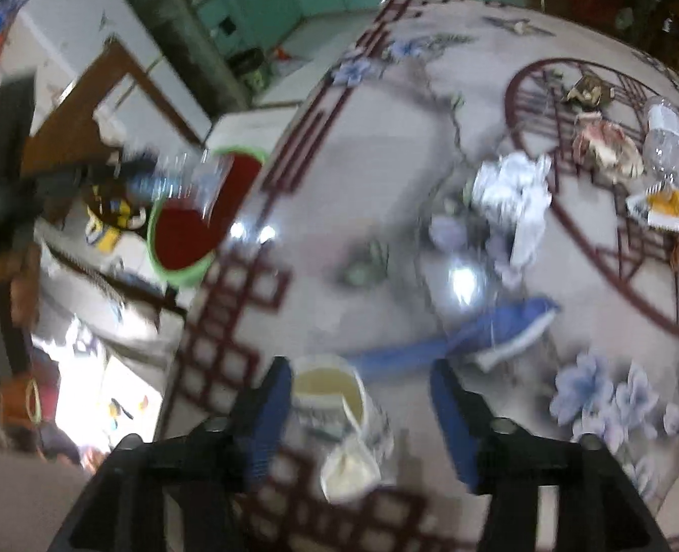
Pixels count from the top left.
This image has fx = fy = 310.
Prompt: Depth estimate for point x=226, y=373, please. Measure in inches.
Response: 9.2

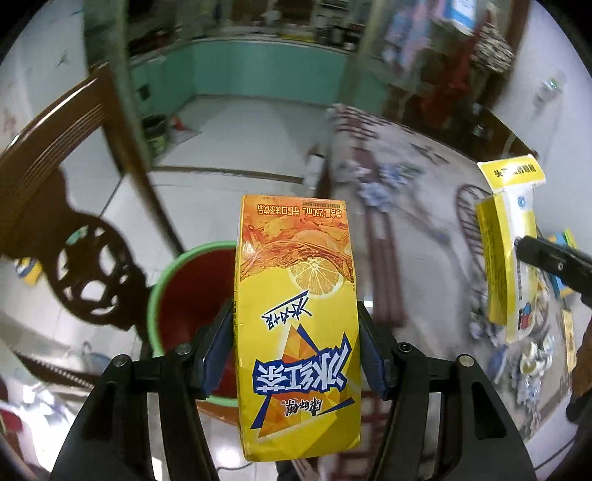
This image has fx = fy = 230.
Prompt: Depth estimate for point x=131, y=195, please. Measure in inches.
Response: 47.0

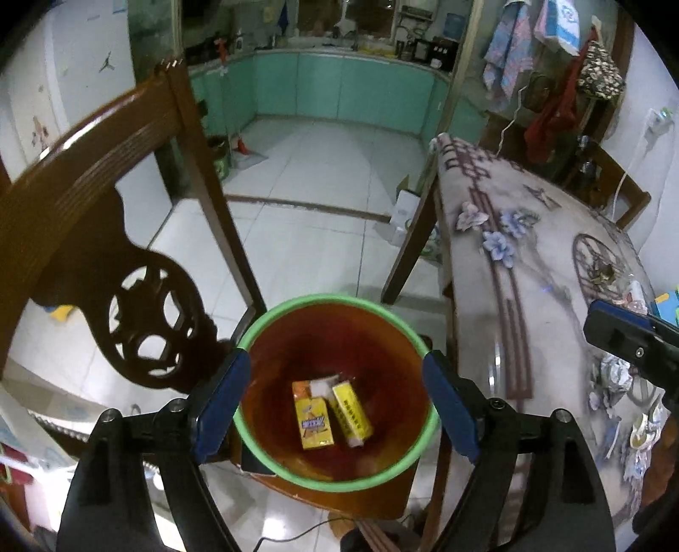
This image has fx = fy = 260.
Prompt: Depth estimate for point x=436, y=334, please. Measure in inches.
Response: 40.8

